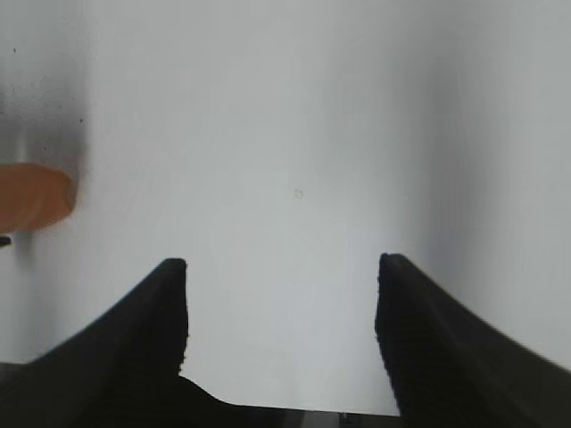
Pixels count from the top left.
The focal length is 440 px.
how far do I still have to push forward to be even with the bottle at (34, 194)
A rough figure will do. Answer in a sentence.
I'd say 0.23 metres.
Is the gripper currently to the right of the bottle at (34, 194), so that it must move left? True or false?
true
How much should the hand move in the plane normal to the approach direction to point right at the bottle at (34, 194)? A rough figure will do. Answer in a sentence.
You'd move 0.20 metres to the left and 0.07 metres down.
